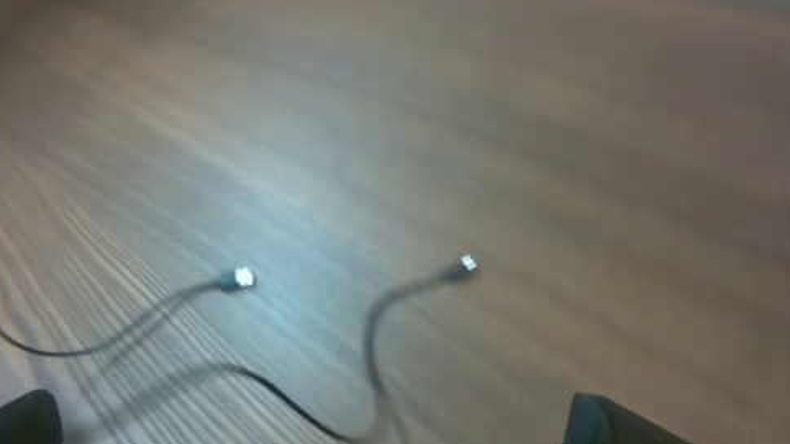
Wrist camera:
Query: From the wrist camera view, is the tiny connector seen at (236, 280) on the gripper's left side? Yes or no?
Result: Yes
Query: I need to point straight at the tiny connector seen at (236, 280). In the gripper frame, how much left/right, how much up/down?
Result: Left: 77 millimetres, down: 170 millimetres
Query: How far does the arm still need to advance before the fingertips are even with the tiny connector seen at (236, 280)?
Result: 337 millimetres
